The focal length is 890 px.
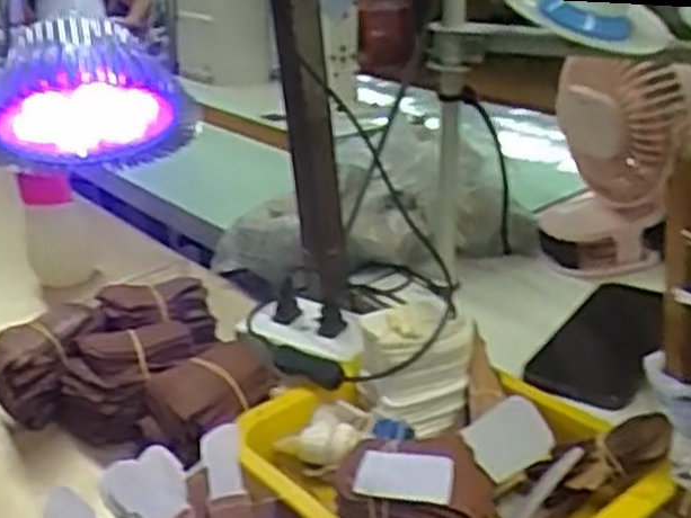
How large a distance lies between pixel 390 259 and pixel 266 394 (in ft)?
0.674

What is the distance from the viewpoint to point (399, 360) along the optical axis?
0.618m

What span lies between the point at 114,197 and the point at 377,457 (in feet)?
2.504

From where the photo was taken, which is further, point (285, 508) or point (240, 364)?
point (240, 364)

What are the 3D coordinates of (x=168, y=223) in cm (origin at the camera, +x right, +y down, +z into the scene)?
(-22.5, -4.5, 113.0)

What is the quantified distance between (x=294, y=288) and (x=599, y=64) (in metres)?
0.326

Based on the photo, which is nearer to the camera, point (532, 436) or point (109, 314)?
point (532, 436)

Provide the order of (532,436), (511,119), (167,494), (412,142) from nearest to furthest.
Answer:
(167,494) → (532,436) → (412,142) → (511,119)

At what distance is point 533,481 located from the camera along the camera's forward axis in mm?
566

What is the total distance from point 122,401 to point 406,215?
1.106ft

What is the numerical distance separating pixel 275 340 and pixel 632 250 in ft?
1.072

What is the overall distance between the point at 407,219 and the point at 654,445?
1.258 ft

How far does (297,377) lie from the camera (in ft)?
2.190

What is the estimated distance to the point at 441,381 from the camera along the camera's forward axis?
24.90 inches

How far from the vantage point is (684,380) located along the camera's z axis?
57.1cm

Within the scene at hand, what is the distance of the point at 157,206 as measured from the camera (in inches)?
45.01

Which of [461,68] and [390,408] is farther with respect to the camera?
[461,68]

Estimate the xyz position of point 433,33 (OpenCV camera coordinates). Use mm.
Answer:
(74, -191, 747)

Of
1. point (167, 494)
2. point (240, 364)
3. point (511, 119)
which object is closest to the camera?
point (167, 494)

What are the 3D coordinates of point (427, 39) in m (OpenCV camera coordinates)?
(0.070, -0.188, 0.759)

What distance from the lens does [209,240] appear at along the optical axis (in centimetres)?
104.1

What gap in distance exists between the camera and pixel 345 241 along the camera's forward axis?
0.794m

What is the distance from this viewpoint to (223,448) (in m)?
0.579
